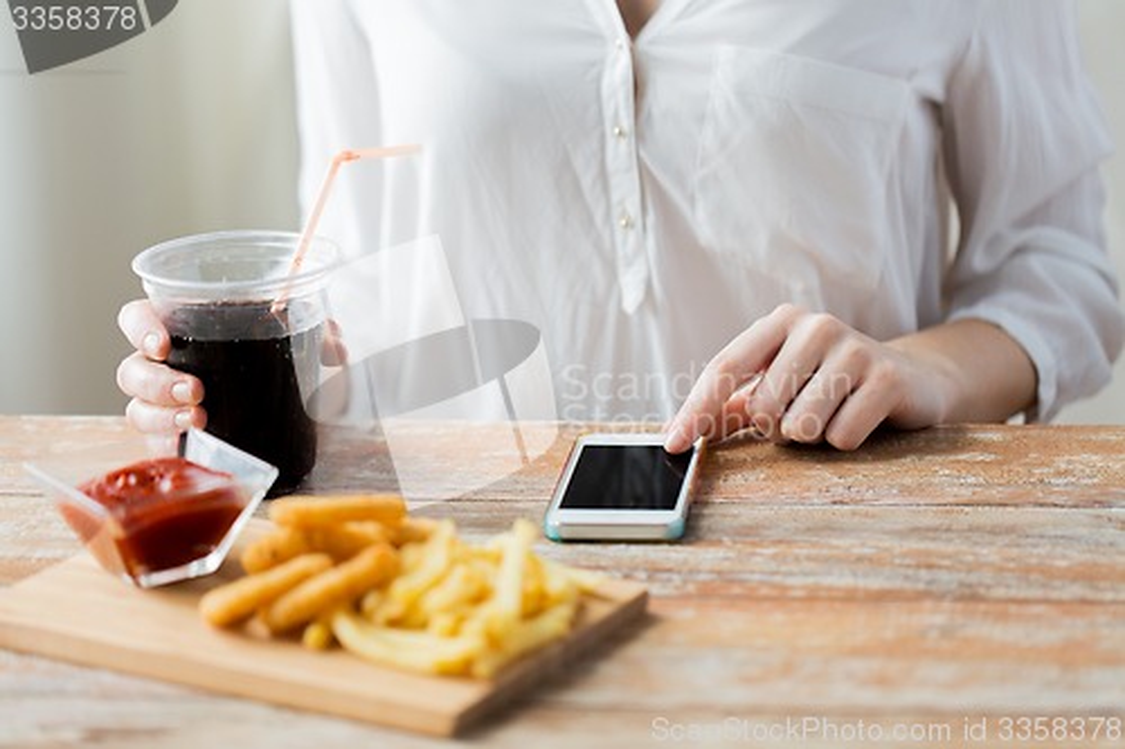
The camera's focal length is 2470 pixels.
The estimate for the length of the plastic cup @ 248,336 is 0.119 meters.
